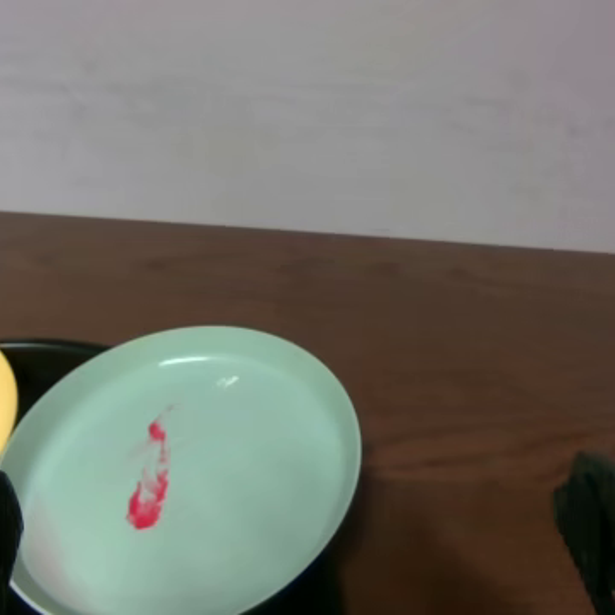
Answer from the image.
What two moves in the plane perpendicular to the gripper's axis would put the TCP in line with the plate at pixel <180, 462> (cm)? 5.0 centimetres to the left / 12.2 centimetres down
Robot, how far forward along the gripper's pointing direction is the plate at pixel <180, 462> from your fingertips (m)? Approx. 0.155 metres
